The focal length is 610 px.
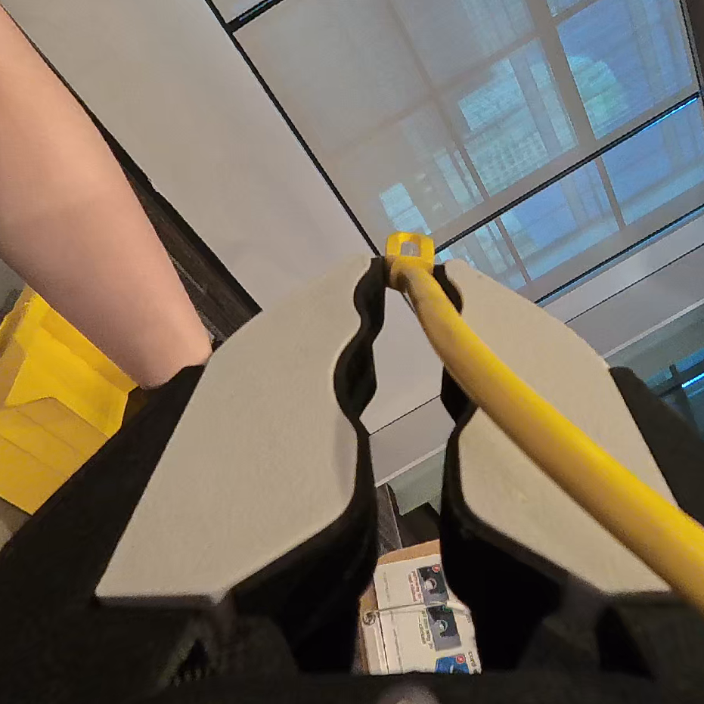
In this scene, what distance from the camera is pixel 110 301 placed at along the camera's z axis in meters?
0.385

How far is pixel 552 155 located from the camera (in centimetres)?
325.5

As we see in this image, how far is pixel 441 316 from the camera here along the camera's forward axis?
3.67 inches

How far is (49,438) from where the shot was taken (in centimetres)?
44.2

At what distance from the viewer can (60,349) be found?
0.622 m

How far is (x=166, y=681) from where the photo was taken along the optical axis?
0.062 meters

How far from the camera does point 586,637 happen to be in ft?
0.198

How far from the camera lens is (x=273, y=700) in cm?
5.6
